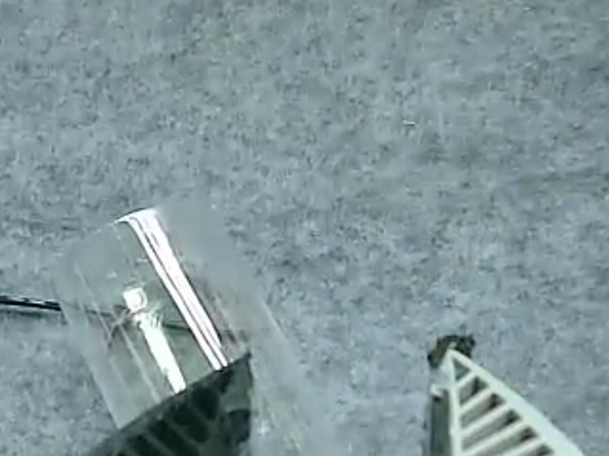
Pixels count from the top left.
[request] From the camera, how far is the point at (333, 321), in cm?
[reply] Approx. 21.3 cm.
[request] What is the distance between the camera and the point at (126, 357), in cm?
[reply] Approx. 21.7 cm.
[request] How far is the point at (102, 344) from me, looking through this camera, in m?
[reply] Approx. 0.219 m.
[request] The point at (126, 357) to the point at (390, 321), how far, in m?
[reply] Approx. 0.067 m.
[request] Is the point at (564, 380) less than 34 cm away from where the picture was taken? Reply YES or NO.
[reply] YES.
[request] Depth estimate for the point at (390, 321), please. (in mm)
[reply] Approx. 211 mm.
